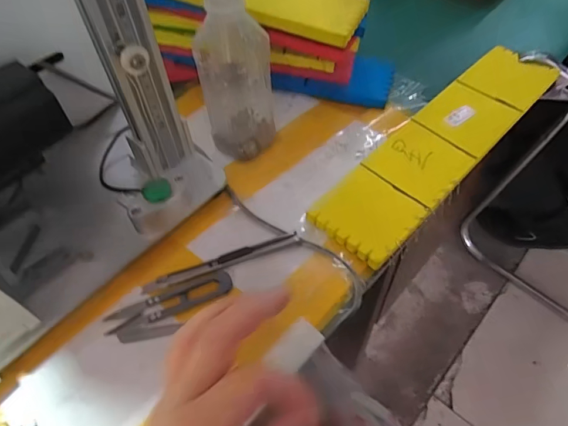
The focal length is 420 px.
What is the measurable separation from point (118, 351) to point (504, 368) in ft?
3.106

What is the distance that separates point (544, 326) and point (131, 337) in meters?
1.055

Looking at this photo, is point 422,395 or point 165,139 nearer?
point 165,139

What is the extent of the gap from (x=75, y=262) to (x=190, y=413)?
21.8cm

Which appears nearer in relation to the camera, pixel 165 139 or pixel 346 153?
pixel 165 139

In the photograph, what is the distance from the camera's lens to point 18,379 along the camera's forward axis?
30.5 centimetres

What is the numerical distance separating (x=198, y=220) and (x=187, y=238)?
21 millimetres

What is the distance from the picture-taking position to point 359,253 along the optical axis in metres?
0.343

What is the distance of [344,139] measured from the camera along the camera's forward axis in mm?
444

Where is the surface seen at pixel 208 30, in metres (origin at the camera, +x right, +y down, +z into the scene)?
(-0.061, -0.149, 0.341)

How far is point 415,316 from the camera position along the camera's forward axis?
1.046 meters

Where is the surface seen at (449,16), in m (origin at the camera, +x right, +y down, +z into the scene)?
(0.267, -0.316, 0.672)

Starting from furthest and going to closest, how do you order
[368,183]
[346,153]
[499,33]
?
[499,33]
[346,153]
[368,183]

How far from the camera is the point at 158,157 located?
38.2 cm

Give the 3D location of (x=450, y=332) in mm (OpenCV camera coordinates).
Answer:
(407, 292, 1021)

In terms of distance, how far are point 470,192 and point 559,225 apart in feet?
0.697

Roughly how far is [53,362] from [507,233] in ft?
3.599

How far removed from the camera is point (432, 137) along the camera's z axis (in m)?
0.417

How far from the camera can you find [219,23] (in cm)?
33.2

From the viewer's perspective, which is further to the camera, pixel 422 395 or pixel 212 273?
pixel 422 395

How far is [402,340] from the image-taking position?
101.5cm

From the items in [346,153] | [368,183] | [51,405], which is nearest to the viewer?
[51,405]

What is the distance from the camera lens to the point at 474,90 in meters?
0.465
